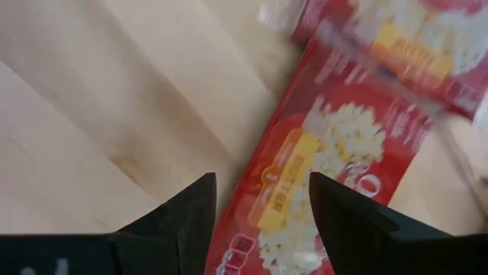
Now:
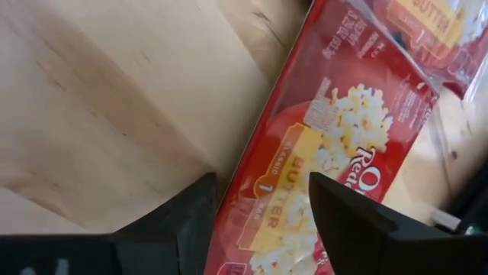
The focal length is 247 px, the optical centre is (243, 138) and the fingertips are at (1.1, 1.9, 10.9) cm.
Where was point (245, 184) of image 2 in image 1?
[255, 171]
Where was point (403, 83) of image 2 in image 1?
[392, 106]
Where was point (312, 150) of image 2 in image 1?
[310, 152]
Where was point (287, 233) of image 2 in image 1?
[290, 218]
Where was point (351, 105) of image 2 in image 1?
[343, 119]
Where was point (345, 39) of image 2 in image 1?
[333, 70]
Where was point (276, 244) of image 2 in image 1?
[280, 227]
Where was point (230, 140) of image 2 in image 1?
[247, 141]
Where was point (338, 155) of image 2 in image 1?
[334, 159]
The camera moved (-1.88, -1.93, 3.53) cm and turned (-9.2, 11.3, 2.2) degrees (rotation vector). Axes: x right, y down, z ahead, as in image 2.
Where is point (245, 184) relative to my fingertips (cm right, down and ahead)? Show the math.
Same point in image 1: (255, 171)
Lens distortion: small
With the camera's turn undone = (255, 171) rotated by (9.2, -11.3, -2.2) degrees = (207, 132)
Parallax in y = 132 − 184 = -52 px
Pixels from centre = 132 − 138 = -6 px
Depth = (focal length × move down − pixels from centre × move ahead) / parallax = (247 × (-1.93) − (-6) × 3.53) / (-52) = (-476.71 − (-21.18)) / (-52) = -455.53 / (-52) = 8.8 cm
Right of the camera = (x − centre x) × depth / focal length = (245 − 243) × 8.8 / 247 = 0.1 cm
Down from the camera = (y − centre y) × depth / focal length = (184 − 138) × 8.8 / 247 = 1.6 cm
From the fingertips = (right, down, depth) − fingertips = (0.1, 1.6, 8.8) − (1.1, 1.9, 10.9) = (-1.0, -0.3, -2.1) cm
Would closing now pinch that exact spot? yes
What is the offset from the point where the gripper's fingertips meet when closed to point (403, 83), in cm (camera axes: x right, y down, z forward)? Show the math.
Same point in image 1: (392, 106)
Lens distortion: small
With the camera's turn undone = (392, 106) rotated by (9.2, -11.3, -2.2) degrees = (334, 65)
Parallax in x = 334 − 403 = -69 px
Pixels from centre = 334 − 243 = 91 px
Depth = (focal length × move right − pixels from centre × move ahead) / parallax = (247 × (-1.88) − 91 × 3.53) / (-69) = (-464.36 − 321.23) / (-69) = -785.59 / (-69) = 11.4 cm
Right of the camera = (x − centre x) × depth / focal length = (403 − 243) × 11.4 / 247 = 7.4 cm
Down from the camera = (y − centre y) × depth / focal length = (83 − 138) × 11.4 / 247 = -2.5 cm
From the fingertips = (right, down, depth) − fingertips = (7.4, -2.5, 11.4) − (1.1, 1.9, 10.9) = (6.3, -4.4, 0.5) cm
Would closing now pinch that exact spot? no
